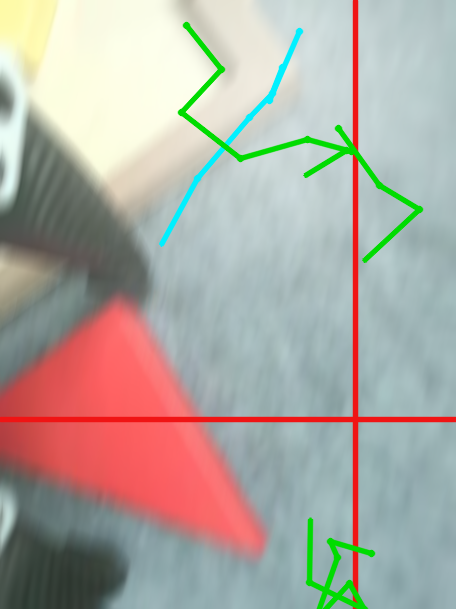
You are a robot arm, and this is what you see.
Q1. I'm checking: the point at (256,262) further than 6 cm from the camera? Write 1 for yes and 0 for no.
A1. 1

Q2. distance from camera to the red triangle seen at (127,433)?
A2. I'd say 10.4 cm.

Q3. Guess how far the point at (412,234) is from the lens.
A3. Roughly 9.3 cm.

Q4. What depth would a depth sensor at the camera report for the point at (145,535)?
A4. It's roughly 10.8 cm from the lens.

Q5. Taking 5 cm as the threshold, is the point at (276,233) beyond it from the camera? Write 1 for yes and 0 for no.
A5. 1

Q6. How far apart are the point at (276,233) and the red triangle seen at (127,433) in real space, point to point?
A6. roughly 6.0 cm

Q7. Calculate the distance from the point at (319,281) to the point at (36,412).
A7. Estimated: 8.2 cm.

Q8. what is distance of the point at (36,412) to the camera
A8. Somewhere near 11.6 cm.

